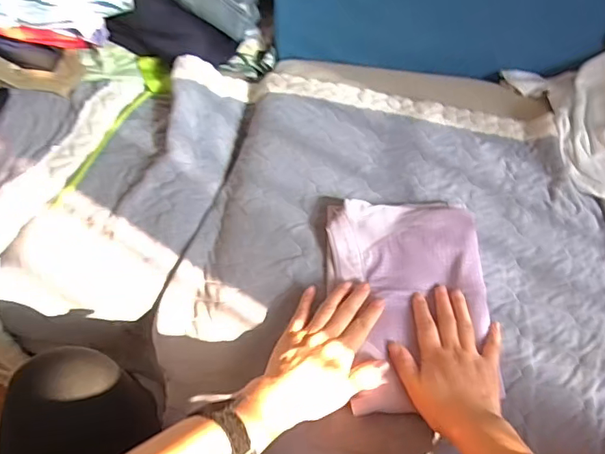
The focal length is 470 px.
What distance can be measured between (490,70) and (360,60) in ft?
0.77

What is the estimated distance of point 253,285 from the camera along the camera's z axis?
0.59m

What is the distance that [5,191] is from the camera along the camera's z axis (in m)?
0.65

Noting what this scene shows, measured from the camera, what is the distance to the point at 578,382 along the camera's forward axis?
51.8cm

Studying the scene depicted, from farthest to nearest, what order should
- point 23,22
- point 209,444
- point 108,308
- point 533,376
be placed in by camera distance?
point 23,22, point 108,308, point 533,376, point 209,444

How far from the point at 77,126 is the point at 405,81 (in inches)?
21.31

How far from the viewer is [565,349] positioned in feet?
1.78

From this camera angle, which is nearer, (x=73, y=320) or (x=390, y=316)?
(x=390, y=316)

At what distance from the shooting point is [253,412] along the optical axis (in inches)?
16.00

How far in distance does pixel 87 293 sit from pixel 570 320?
0.61 meters

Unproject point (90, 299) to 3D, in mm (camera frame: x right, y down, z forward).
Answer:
(-268, 92, 621)

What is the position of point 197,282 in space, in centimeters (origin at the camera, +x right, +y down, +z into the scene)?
(-13.1, 7.0, 60.3)

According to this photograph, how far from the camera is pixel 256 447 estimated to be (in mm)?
395

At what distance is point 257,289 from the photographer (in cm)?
58.2

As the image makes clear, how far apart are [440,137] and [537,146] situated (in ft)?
0.49

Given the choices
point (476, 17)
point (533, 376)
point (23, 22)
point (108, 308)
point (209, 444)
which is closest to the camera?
point (209, 444)

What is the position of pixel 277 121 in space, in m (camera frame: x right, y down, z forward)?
(-0.037, -0.161, 0.725)

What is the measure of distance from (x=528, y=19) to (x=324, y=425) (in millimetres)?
702

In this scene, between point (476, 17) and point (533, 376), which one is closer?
point (533, 376)

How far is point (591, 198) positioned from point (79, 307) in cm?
71.8

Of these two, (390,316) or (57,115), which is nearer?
(390,316)

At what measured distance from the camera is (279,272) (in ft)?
1.95

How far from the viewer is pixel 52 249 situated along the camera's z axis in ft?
2.07
